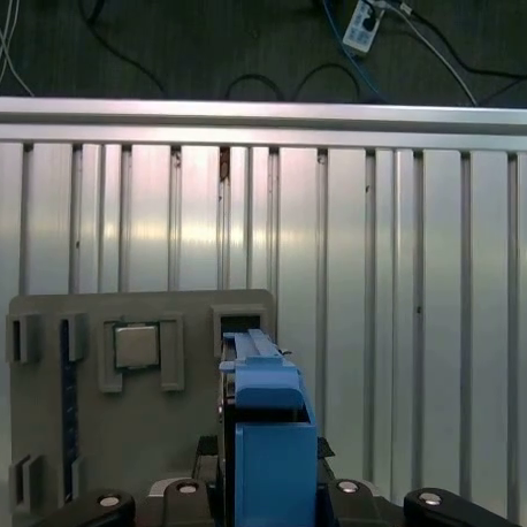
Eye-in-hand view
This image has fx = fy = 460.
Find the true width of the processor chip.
In reality, the processor chip is 33 mm wide.

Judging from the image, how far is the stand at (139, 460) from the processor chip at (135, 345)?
The real-world distance between the stand and the processor chip is approximately 91 mm.

